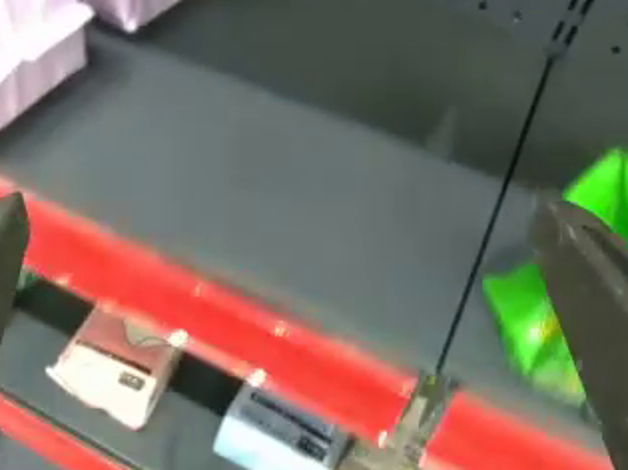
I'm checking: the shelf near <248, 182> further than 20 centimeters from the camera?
Yep
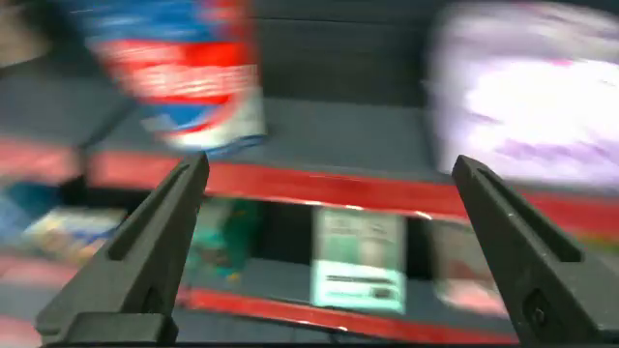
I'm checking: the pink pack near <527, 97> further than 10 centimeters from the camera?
Yep
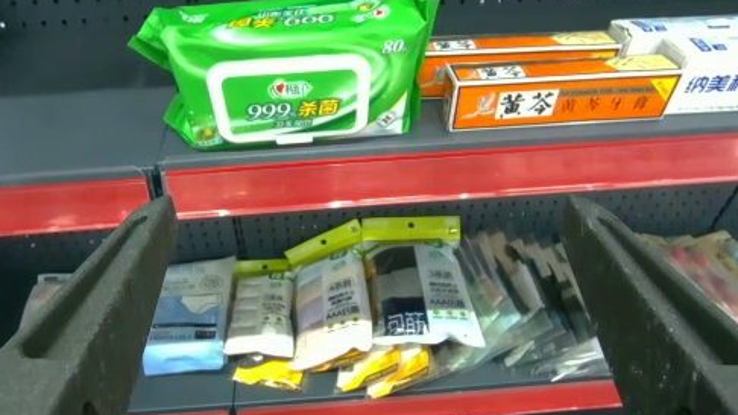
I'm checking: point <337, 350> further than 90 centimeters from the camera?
Nope
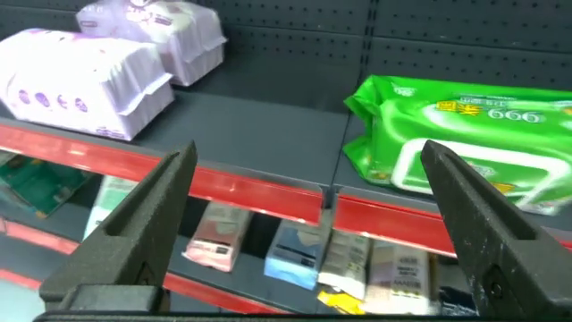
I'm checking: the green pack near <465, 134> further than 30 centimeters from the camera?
Nope
